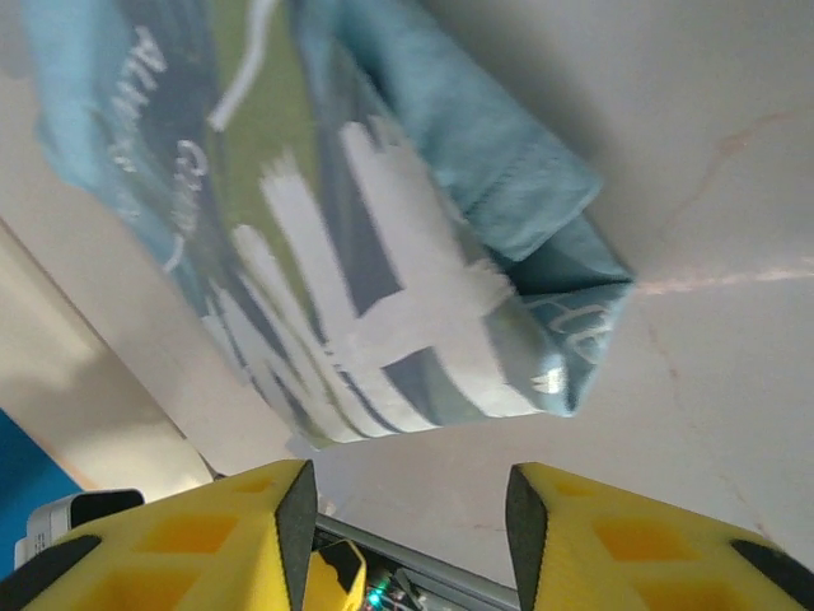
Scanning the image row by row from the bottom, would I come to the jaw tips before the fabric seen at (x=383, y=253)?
yep
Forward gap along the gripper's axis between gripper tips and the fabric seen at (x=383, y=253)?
0.060m
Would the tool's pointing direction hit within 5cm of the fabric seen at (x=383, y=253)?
yep
